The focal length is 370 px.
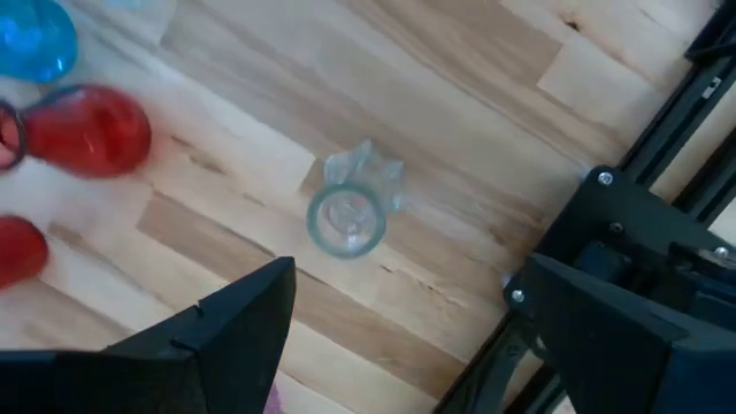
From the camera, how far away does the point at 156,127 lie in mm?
292

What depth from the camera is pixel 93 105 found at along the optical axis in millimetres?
250

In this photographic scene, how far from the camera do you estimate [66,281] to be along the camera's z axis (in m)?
0.323

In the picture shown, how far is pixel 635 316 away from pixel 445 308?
25.8 centimetres

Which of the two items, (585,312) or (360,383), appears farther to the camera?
(360,383)

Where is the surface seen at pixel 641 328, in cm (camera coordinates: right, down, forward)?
(4.6, 2.1, 6.5)

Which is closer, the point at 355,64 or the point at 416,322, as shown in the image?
the point at 355,64

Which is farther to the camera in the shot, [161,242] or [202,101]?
[161,242]

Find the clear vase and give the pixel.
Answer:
[349,215]

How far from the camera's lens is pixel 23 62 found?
25.2 cm

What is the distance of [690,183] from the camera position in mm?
282

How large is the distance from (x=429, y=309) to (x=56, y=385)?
301 mm

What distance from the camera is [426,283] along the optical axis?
0.313m

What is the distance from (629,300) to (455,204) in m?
0.224

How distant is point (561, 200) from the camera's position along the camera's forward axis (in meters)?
0.295

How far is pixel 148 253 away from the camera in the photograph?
315 millimetres

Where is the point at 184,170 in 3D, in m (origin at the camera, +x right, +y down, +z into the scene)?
(-0.154, -0.029, 0.299)
